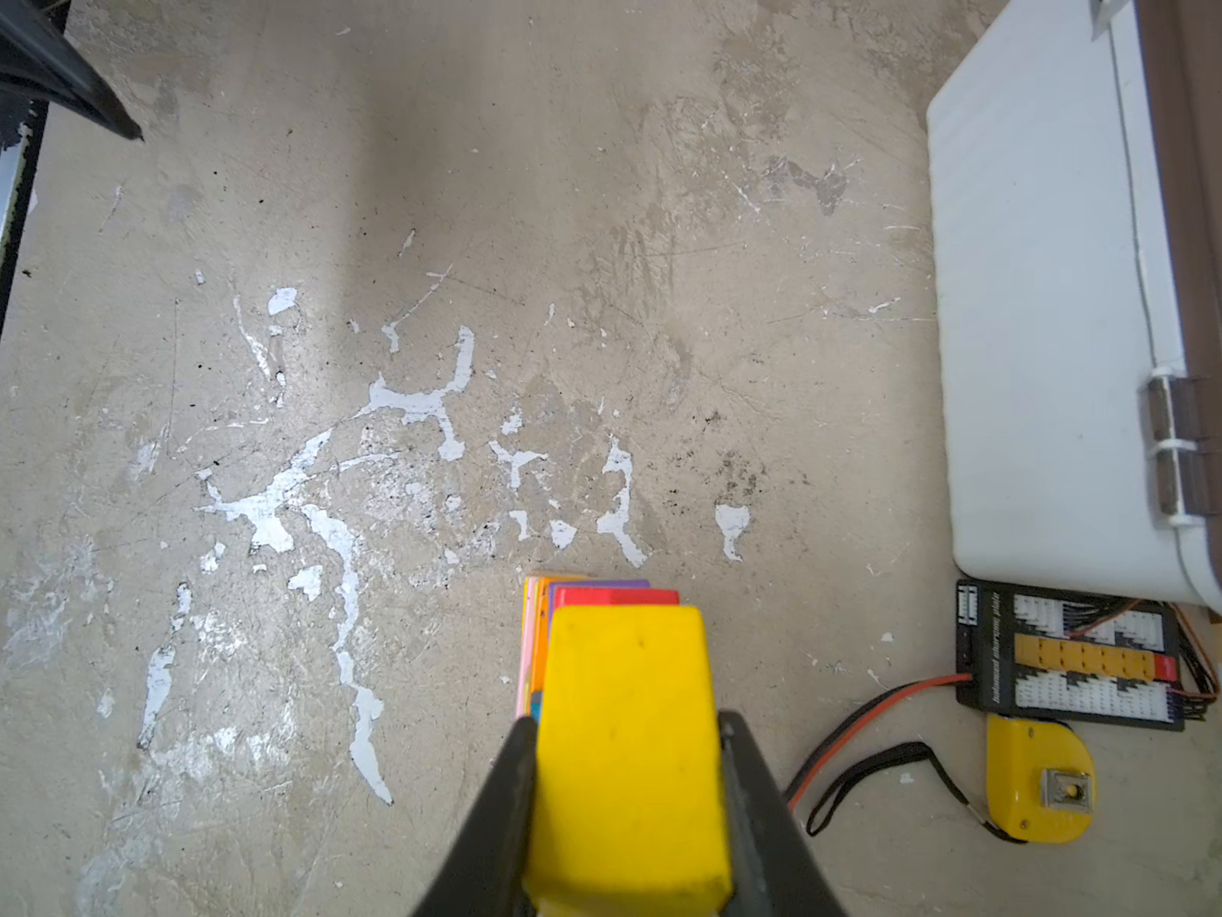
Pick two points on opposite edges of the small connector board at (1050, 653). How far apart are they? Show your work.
True size: about 13.1 cm
Endpoints: (957, 645), (1176, 664)
Apparent size = sqrt((1176 - 957)^2 + (664 - 645)^2) = 220 px
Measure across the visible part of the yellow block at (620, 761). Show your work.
True size: about 2.9 cm
Endpoints: (537, 761), (719, 761)
Apparent size = 719 - 537 = 182 px
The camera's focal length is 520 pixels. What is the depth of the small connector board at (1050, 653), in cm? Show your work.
Depth = focal length * true size / apparent size = 520 * 13.1 / 220 = 31.0 cm
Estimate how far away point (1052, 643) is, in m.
0.29
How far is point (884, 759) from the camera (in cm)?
28.4
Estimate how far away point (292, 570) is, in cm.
25.9
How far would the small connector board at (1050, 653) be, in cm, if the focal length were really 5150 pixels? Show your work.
Depth = focal length * true size / apparent size = 5150 * 13.1 / 220 = 306.7 cm
